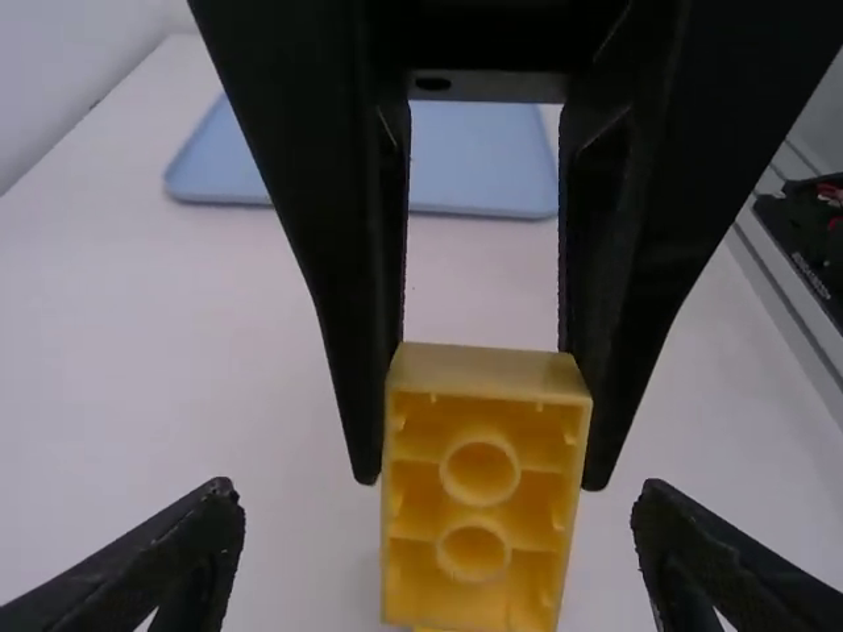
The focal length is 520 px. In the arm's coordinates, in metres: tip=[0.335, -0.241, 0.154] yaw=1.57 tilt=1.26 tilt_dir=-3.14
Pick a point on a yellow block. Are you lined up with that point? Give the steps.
Yellow block: at (481, 489)
Where the gripper would land if it went straight down: (435, 507)
Gap right in the image: about 0.008 m
Gap up in the image: about -0.003 m
Image right, in the arm's axes = (cos(yaw), sin(yaw)) = (cos(1.57), sin(1.57)) = (0.001, 1.000)
Image up, in the arm's axes = (-sin(yaw), cos(yaw)) = (-1.000, 0.001)
Move = gap right * image right + gap up * image up = 0.008 * (0.001, 1.000) + (-0.003) * (-1.000, 0.001) = (0.003, 0.008) m
New position = tip + move = (0.335, -0.241) + (0.003, 0.008) = (0.338, -0.233) m
Distance to move = sqrt(0.003^2 + 0.008^2) = 0.009 m
Lined up (within 0.02 m)? 0.009 < 0.02, so yes
